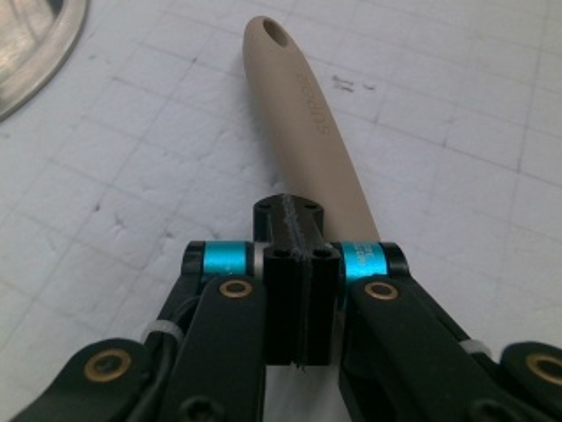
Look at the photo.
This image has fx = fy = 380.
quick q: the point at 441,173 under 0.07 m from the cam?
A. No
B. Yes
A
Going by depth from the camera, is the point at 92,389 the nearer one relative to the point at 389,203?
A. Yes
B. No
A
Camera distance of the point at 113,276?
A. 0.11 m
B. 0.39 m
C. 0.21 m
A
How far away does the point at 113,44 sit from the point where this was shot?
A. 0.27 m
B. 0.08 m
C. 0.04 m
D. 0.14 m
D
How far off is the point at 355,394 from whoever took this picture?
A. 0.16 m
B. 0.05 m
C. 0.10 m
D. 0.07 m
D
how far away is the point at 389,203 from the point at 113,276
A. 0.14 m
B. 0.09 m
B
Checking: how far is the point at 220,143 from my camera right now?
A. 0.13 m
B. 0.53 m
C. 0.26 m
A
How much is the distance from the point at 441,173 to the point at 113,44?
A. 0.13 m
B. 0.07 m
A
